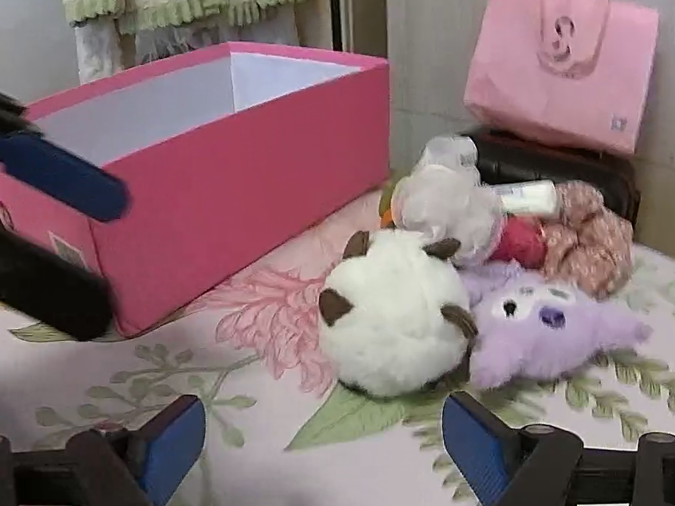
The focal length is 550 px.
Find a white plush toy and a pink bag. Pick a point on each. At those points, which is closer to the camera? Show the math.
White plush toy: pixel (396, 322), depth: about 24.5 cm
Pink bag: pixel (561, 70), depth: about 81.0 cm
Depths: 24.5 < 81.0
Closer to the camera: white plush toy
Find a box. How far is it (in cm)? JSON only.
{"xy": [233, 146], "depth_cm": 33.1}
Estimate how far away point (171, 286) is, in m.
0.33
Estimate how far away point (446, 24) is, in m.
1.00
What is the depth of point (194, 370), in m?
0.30
